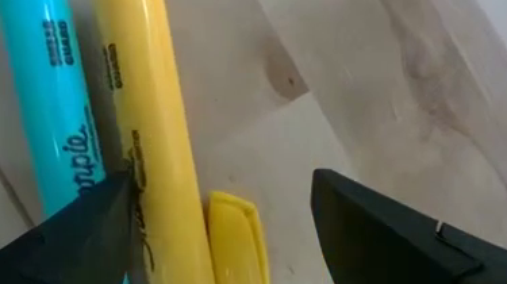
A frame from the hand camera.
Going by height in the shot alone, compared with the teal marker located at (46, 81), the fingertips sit lower.
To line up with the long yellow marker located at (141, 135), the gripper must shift left.
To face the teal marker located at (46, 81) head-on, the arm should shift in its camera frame up.
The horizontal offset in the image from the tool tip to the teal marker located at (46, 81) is 4.5 centimetres to the left.
